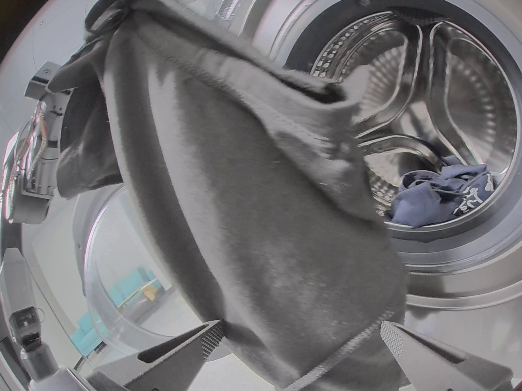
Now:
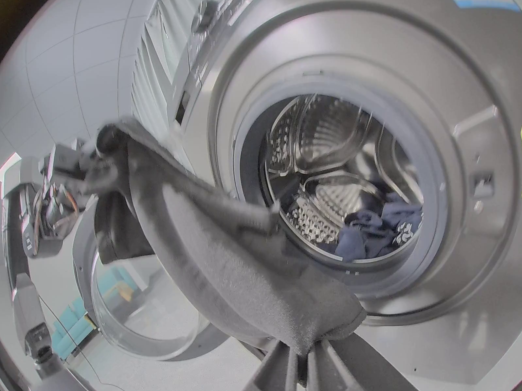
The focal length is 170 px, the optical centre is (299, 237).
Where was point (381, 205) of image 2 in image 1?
[435, 172]
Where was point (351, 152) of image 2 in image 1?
[395, 114]
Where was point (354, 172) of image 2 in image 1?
[401, 134]
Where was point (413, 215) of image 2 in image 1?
[477, 177]
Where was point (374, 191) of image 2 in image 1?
[427, 154]
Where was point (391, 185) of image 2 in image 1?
[448, 146]
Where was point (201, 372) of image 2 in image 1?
[220, 377]
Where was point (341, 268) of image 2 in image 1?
[409, 236]
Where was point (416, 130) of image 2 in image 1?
moved
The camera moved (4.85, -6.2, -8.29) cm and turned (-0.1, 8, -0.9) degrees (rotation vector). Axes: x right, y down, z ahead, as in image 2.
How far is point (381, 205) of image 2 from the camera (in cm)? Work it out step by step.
Match in image 1: (435, 172)
Lens distortion: too large to triangulate
Estimated depth ≈ 44.9 cm
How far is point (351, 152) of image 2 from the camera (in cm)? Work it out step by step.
Match in image 1: (395, 114)
Lens distortion: too large to triangulate
Estimated depth ≈ 41.5 cm
